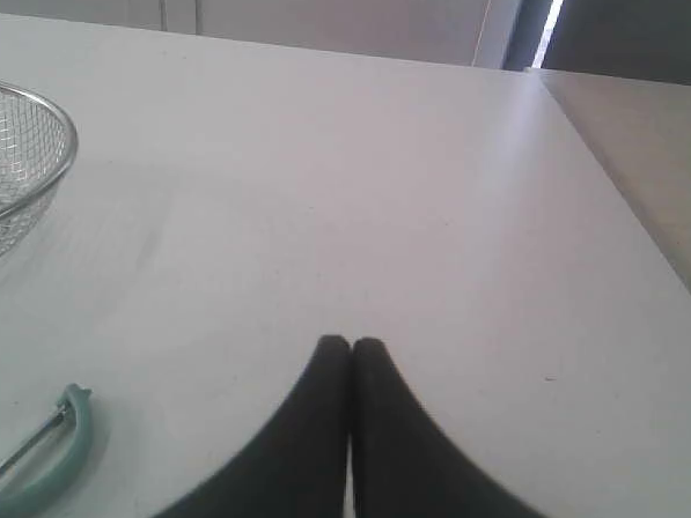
Quick one: depth of the spot at pixel x=105, y=298? A rough figure will do.
34 cm
Give the depth of the spot at pixel x=326, y=214 relative to the camera. A rough figure will do.
42 cm
camera to the spot at pixel x=565, y=119 distance pls
A rough figure will do.
58 cm
Report the depth value at the spot at pixel x=585, y=32. A rough figure will do.
88 cm
From where this photo was taken, how far away is the spot at pixel x=458, y=435? A rough figure will do.
29 cm
Guess how far the spot at pixel x=545, y=408 is from the lens. A rough figure will do.
31 cm
Judge whether the spot at pixel x=101, y=121 lies more than 20 cm away from the camera. Return a boolean.
true
